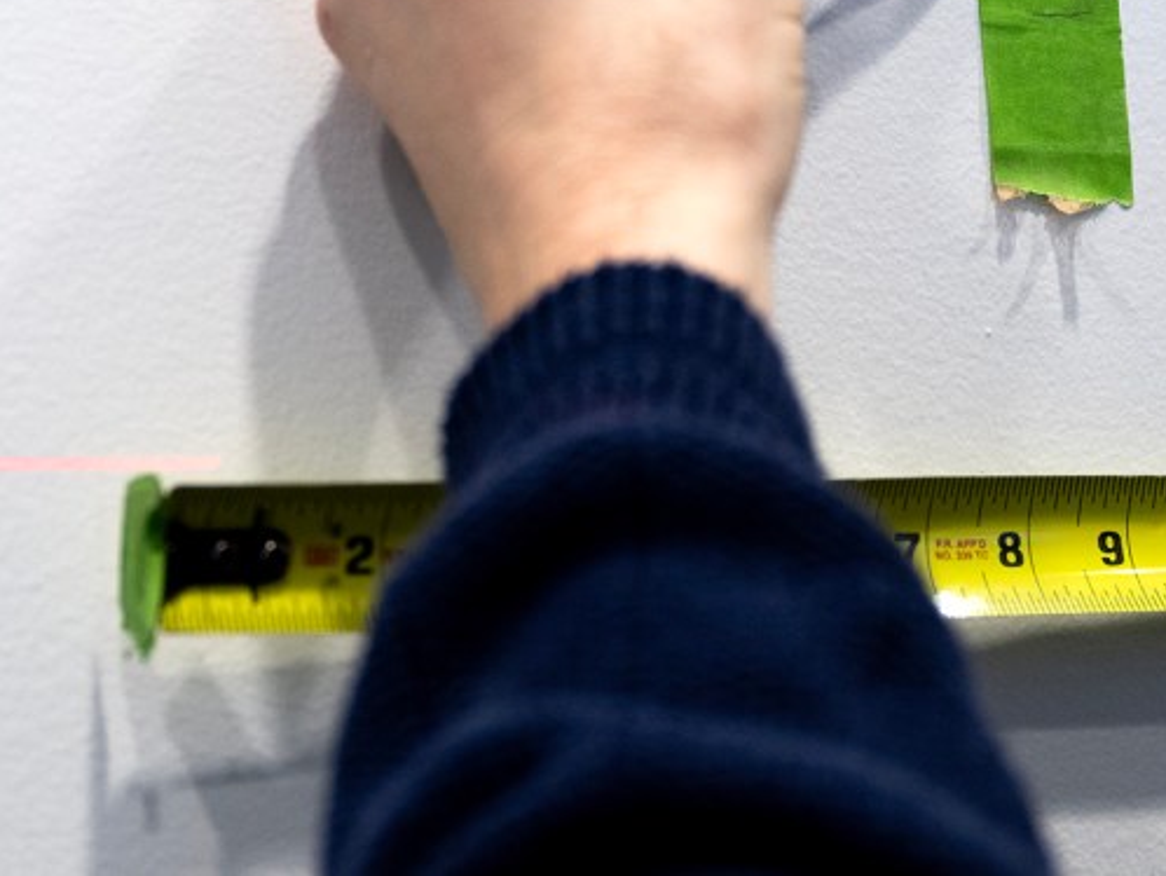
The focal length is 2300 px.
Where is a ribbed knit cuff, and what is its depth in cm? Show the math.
Location: (623, 368)
Opposite edges: (455, 392), (778, 350)
Size in pixels = sqrt((778 - 455)**2 + (392 - 350)**2) = 326 px
Real size ~ 6.7 cm
Distance = focal length * real size / size in pixels = 2300 * 6.7 / 326 = 47.3 cm
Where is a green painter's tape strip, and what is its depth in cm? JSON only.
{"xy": [1047, 8], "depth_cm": 65.2}
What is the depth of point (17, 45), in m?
0.572
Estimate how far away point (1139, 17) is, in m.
0.660
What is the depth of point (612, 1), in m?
0.519
